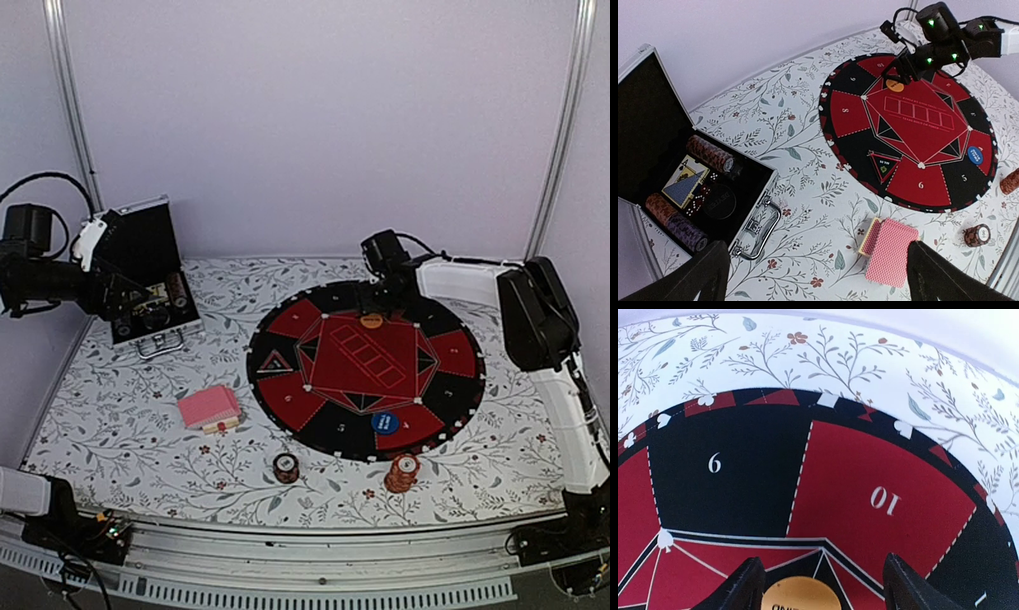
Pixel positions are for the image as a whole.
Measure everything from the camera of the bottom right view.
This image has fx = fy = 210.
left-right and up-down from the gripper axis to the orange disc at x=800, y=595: Left 0.013 metres, then down 0.031 metres
